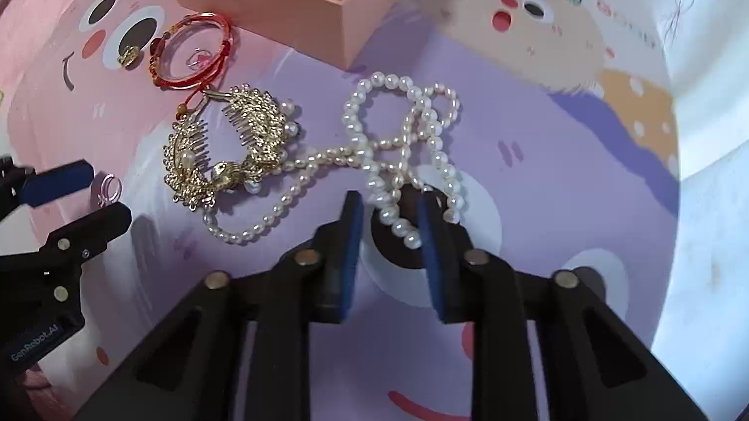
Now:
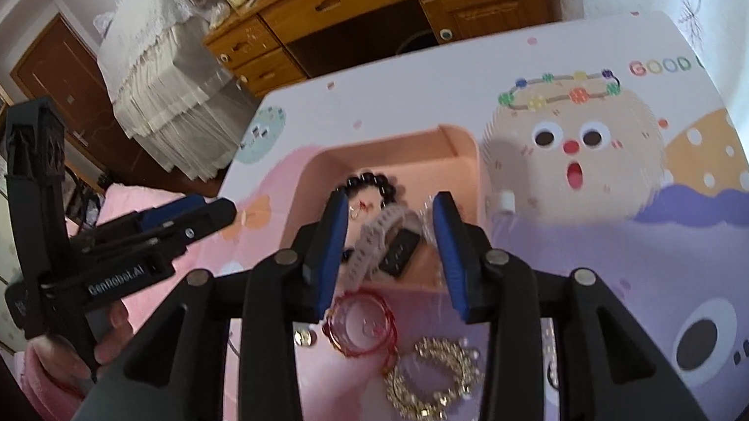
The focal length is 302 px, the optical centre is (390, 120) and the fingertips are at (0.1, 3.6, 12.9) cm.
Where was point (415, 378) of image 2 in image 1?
[208, 134]
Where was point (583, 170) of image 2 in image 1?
[513, 22]
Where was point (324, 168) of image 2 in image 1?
out of view
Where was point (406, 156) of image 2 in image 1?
out of view
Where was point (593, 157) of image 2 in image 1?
[528, 22]
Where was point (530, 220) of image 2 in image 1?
[435, 24]
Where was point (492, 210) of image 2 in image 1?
out of view
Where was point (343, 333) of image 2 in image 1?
[168, 59]
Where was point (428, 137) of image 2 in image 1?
out of view
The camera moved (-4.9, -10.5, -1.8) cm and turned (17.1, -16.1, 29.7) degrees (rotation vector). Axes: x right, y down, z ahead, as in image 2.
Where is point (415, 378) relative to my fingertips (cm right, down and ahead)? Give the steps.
Same point in image 1: (208, 134)
Lens distortion: too large to triangulate
Estimated depth ≈ 16.3 cm
Right of the camera ≈ 1.9 cm
Down from the camera ≈ 19.3 cm
Offset = (right, down, depth) - fingertips = (1.9, 19.3, 16.3) - (0.1, 3.6, 12.9) = (1.8, 15.7, 3.4) cm
Between the fingers? no
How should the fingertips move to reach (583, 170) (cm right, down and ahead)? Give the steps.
Same point in image 1: (513, 22)
Lens distortion: too large to triangulate
Estimated depth ≈ 20.9 cm
Right of the camera ≈ 15.9 cm
Down from the camera ≈ 4.1 cm
Offset = (right, down, depth) - fingertips = (15.9, 4.1, 20.9) - (0.1, 3.6, 12.9) = (15.8, 0.5, 8.0) cm
Between the fingers? no
